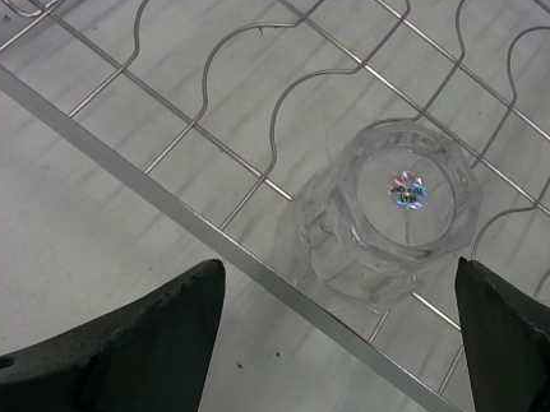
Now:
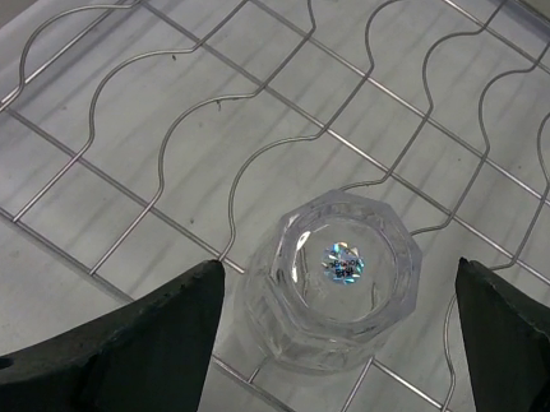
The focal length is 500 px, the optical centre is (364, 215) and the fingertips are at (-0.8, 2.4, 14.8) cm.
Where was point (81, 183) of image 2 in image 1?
[124, 94]
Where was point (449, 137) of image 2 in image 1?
[478, 83]
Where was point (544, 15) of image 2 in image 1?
out of view
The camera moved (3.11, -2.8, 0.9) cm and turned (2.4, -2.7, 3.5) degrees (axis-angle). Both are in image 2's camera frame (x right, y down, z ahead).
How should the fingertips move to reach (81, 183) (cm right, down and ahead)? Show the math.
Same point in image 1: (124, 94)
Lens distortion: small
With the camera's turn undone = (124, 94) rotated by (-2.4, 2.7, -3.5) degrees = (148, 132)
Parallax in x = 148 − 81 = 67 px
Pixels from centre = 148 − 364 = -216 px
Depth = (focal length × move right − pixels from centre × move ahead) ÷ parallax = (500 × 3.11 − (-216) × 0.9) ÷ 67 = (1555 − (-194.4)) ÷ 67 = 1749.4 ÷ 67 = 26.1 cm
Right of the camera ≈ -15.0 cm
Down from the camera ≈ -1.7 cm
Offset = (right, down, depth) − fingertips = (-15.0, -1.7, 26.1) − (-0.8, 2.4, 14.8) = (-14.2, -4.1, 11.3) cm
Between the fingers? no
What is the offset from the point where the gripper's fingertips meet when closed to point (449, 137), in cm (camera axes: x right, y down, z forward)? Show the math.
Same point in image 1: (478, 83)
Lens distortion: small
With the camera's turn undone = (478, 83) rotated by (-2.4, 2.7, -3.5) degrees = (494, 96)
Parallax in x = 494 − 449 = 45 px
Pixels from centre = 494 − 364 = 130 px
Depth = (focal length × move right − pixels from centre × move ahead) ÷ parallax = (500 × 3.11 − 130 × 0.9) ÷ 45 = (1555 − 117) ÷ 45 = 1438 ÷ 45 = 32.0 cm
Right of the camera = (x − centre x) × depth ÷ focal length = (449 − 364) × 32.0 ÷ 500 = 5.4 cm
Down from the camera = (y − centre y) × depth ÷ focal length = (137 − 215) × 32.0 ÷ 500 = -5.0 cm
Offset = (right, down, depth) − fingertips = (5.4, -5.0, 32.0) − (-0.8, 2.4, 14.8) = (6.2, -7.4, 17.2) cm
Between the fingers? no
